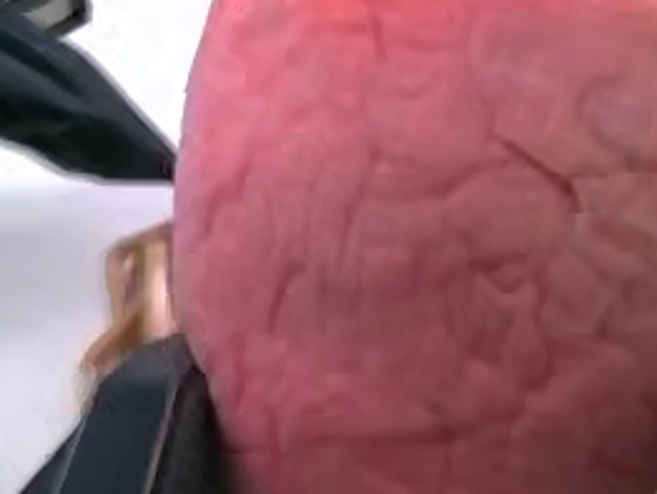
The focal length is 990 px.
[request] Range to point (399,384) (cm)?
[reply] 8 centimetres
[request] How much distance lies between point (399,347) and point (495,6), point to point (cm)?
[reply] 3 centimetres
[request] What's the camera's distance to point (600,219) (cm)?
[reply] 7 centimetres
